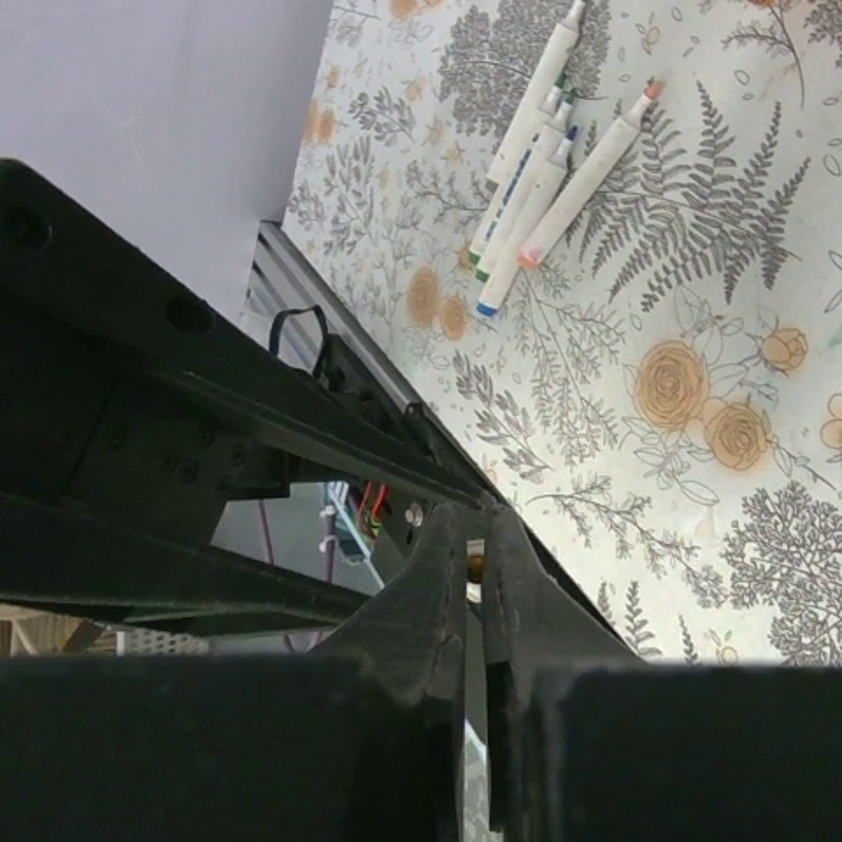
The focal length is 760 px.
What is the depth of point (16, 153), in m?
0.600
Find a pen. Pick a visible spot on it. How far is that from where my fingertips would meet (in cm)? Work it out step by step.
Where the fingertips would meet: at (479, 518), depth ~ 14.9 cm
Pen: at (623, 130), depth ~ 34.3 cm
Ahead = object depth - fingertip depth = 34.3 - 14.9 = 19.4 cm
Right of the fingertips ~ 6.4 cm
Down from the fingertips ~ -15.3 cm
Total distance = sqrt(ahead**2 + right**2 + down**2) = sqrt(19.4**2 + 6.4**2 + (-15.3)**2) = 25.5 cm
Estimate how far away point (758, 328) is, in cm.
30.0
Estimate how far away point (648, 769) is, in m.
0.031
